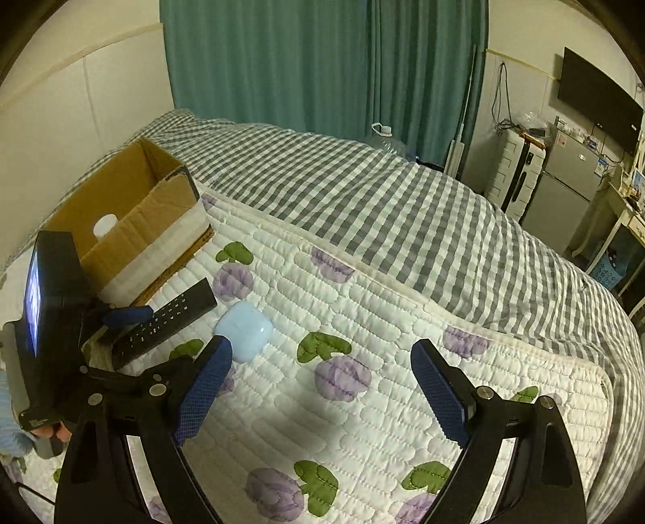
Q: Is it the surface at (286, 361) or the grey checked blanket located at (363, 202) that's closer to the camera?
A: Closer: the surface at (286, 361)
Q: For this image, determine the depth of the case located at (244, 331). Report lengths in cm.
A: The case located at (244, 331) sits about 20.2 cm away.
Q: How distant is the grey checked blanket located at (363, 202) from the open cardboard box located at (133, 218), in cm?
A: 24.0 cm or so.
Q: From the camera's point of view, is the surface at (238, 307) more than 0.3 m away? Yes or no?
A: No
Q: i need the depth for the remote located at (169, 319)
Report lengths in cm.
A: Roughly 20.7 cm from the viewpoint.
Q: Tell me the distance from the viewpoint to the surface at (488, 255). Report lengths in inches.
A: 9.2 in from the camera.
